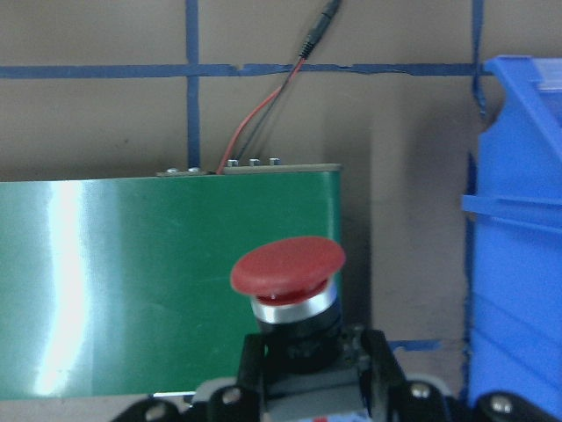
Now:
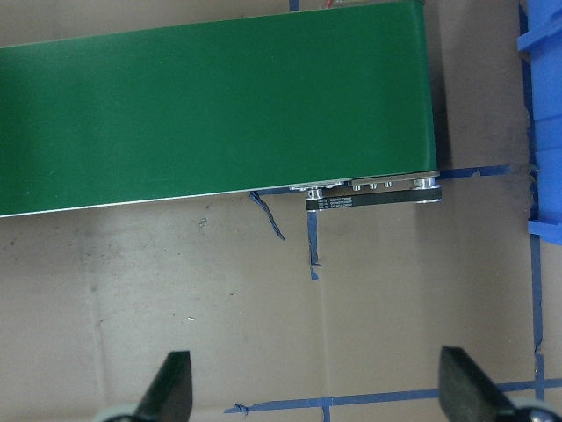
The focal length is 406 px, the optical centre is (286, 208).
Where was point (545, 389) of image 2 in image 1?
out of view
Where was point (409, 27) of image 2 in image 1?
[318, 201]
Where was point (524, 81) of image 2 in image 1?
[466, 244]
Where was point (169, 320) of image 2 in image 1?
out of view
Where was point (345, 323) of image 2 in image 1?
out of view
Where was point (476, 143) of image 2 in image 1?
[402, 312]
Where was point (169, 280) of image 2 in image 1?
out of view
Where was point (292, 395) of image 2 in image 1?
out of view
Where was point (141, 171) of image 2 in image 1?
out of view
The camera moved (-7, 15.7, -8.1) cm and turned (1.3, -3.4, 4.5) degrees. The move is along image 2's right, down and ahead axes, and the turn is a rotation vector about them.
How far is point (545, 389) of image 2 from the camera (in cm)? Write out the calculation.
Match in image 1: out of view, so can't triangulate
Estimated depth: about 44.3 cm
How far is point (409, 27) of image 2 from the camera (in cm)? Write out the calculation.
Match in image 1: (318, 201)
Lens distortion: small
With the camera's turn undone = (318, 201) rotated by (-1.3, 3.4, -4.5) degrees = (342, 207)
Shift in y = 207 - 27 = 180 px
Pixels from centre = 207 - 208 = -1 px
Depth = (focal length * move down - pixels from centre * move ahead) / shift = (406 * 15.7 - (-1) * (-8.1)) / 180 = (6374.2 - 8.1) / 180 = 6366.1 / 180 = 35.4 cm
